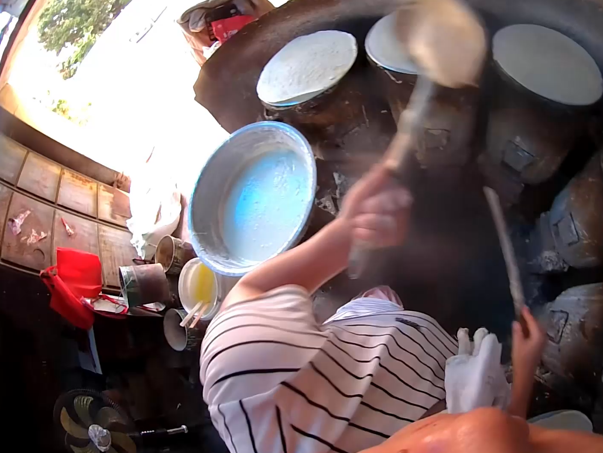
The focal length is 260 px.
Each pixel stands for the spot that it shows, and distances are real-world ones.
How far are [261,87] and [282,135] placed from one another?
0.193 meters

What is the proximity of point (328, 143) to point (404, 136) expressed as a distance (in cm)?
74.5

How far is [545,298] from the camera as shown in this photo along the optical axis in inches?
32.22

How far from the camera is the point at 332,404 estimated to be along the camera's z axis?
0.144m

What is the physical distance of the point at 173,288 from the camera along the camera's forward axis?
1752 mm

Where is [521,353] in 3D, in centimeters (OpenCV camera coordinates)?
(37.2, 24.1, 30.3)

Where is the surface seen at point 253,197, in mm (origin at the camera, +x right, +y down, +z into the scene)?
(-189, -108, 1007)

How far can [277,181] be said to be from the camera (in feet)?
3.182

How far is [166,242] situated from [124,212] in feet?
2.634

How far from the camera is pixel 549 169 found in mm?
615

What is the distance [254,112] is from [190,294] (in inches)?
36.77

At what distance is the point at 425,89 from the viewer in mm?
219

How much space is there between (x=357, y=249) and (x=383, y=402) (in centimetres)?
18.7

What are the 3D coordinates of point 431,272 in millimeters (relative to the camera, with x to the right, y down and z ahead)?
(595, 225, 1111)

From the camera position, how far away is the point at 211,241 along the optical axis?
0.993 meters

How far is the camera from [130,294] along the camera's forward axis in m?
1.445

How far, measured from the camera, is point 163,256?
1865 mm
